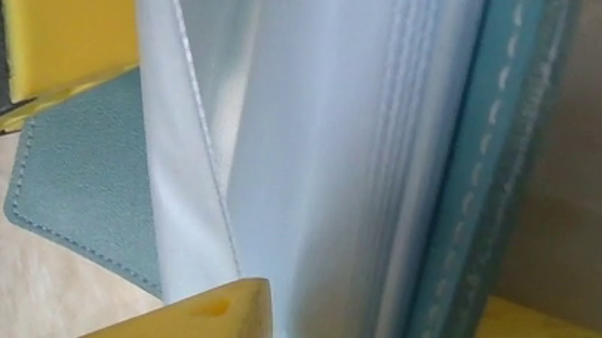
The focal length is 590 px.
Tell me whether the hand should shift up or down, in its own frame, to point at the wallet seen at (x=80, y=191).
down
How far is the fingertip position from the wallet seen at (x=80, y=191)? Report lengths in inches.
approximately 3.6 in
